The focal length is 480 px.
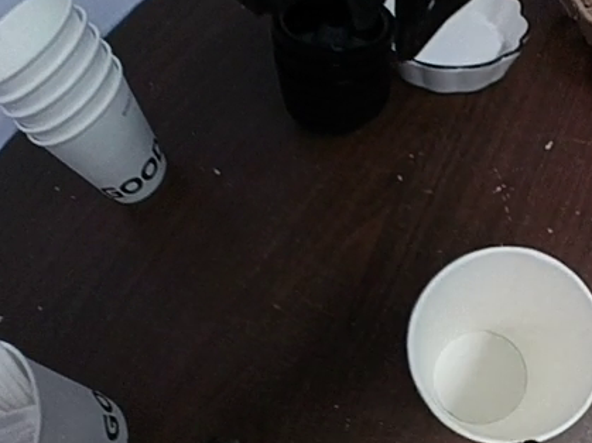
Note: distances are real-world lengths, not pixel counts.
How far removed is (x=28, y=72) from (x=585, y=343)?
33.8 centimetres

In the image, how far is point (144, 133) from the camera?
36.7 cm

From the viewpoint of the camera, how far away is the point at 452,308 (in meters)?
0.233

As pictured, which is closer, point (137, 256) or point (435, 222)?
point (435, 222)

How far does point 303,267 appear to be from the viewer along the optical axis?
1.110ft

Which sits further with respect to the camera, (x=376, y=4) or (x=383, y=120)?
(x=383, y=120)

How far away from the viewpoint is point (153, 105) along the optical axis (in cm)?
45.7

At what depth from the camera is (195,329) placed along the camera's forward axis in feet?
1.103

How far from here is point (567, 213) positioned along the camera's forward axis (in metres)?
0.307

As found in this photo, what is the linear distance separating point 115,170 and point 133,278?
0.087 metres

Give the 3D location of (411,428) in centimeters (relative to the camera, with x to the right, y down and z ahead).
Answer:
(6.9, 13.0, 27.1)

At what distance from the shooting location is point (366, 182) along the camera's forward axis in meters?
0.359

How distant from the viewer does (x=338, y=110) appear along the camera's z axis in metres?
0.354

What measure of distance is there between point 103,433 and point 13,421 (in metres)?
0.079

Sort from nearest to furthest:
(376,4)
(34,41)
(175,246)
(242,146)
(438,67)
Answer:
(376,4) → (34,41) → (438,67) → (175,246) → (242,146)

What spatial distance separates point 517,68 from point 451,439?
12.45 inches

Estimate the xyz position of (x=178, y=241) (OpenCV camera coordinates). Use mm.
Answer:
(-94, 16, 374)

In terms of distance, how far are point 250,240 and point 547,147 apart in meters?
0.244

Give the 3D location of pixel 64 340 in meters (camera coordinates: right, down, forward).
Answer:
(-0.195, 0.097, 0.359)

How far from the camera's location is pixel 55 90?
27.3 cm

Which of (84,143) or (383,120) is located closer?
(84,143)

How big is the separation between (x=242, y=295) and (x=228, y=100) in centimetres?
19.1

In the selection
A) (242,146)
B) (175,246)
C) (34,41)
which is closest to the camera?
(34,41)
